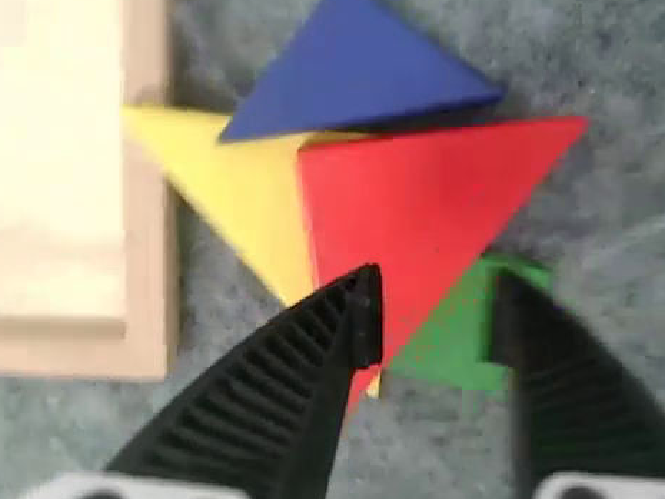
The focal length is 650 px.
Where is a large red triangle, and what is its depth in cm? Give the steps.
Pixel: (414, 205)
Edge pixels: (363, 140), (486, 244)
Size in pixels = sqrt((486 - 363)**2 + (244 - 140)**2) = 161 px
Real size ~ 3.9 cm
Depth = focal length * real size / size in pixels = 650 * 3.9 / 161 = 15.7 cm
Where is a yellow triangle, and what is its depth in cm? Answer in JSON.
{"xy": [239, 185], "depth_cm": 15.9}
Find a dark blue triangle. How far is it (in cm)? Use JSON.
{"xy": [353, 69], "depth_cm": 15.7}
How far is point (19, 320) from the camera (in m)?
0.173
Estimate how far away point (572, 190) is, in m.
0.173
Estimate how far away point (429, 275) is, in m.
0.158
